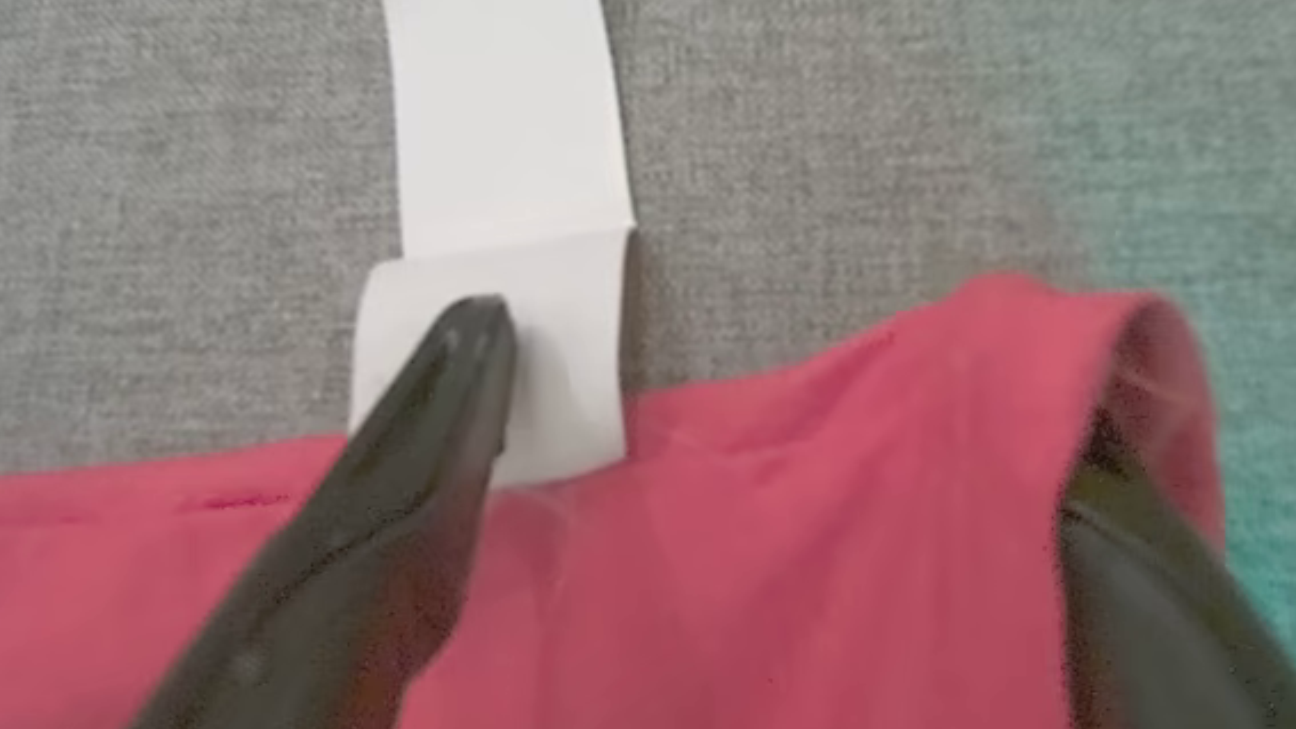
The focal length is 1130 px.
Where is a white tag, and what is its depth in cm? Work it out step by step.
Location: (510, 126)
Opposite edges: (395, 201), (635, 213)
Size in pixels = sqrt((635 - 395)^2 + (213 - 201)^2) = 240 px
True size: about 2.7 cm
Distance = focal length * true size / size in pixels = 1130 * 2.7 / 240 = 12.7 cm
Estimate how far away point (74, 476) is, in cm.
11.9
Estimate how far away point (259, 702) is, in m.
0.068
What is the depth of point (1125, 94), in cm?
11.1
